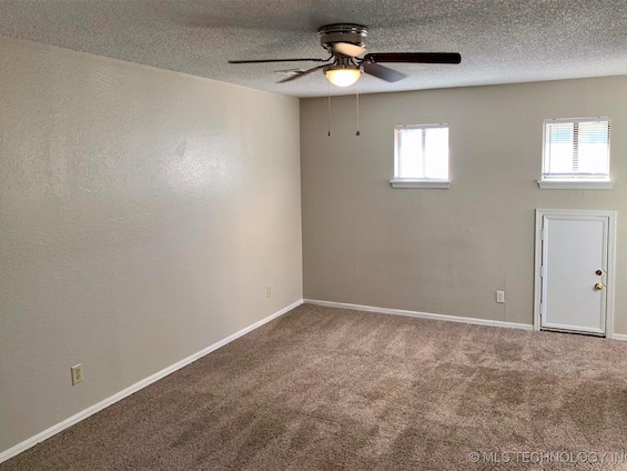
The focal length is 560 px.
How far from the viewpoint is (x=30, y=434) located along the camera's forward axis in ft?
11.0

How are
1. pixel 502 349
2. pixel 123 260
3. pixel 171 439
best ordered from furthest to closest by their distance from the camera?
pixel 502 349
pixel 123 260
pixel 171 439

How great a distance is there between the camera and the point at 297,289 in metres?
6.49

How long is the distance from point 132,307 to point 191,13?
2251mm

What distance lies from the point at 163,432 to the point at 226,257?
78.1 inches

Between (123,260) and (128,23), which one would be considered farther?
(123,260)

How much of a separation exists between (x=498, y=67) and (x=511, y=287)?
7.28 feet

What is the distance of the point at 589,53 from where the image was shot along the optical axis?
386 cm

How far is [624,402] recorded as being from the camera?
12.3 feet

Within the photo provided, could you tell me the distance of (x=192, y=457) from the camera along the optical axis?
125 inches

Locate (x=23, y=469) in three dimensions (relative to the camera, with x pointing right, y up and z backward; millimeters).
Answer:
(-1604, -1294, -3112)

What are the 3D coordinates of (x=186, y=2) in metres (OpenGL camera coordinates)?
(-0.57, 1.04, -2.51)

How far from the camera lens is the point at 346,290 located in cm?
634

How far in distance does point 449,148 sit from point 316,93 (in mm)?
1486

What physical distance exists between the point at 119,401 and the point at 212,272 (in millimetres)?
1409

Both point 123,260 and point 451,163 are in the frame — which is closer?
point 123,260

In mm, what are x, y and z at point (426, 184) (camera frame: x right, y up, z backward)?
(1164, 519, -5766)

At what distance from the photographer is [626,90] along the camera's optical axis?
4.86 m

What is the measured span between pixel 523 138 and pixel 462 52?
1857 mm

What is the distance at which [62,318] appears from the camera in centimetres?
355

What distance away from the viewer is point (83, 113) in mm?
3624

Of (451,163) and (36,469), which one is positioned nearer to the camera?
(36,469)

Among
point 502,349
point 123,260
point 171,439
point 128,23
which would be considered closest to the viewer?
point 128,23
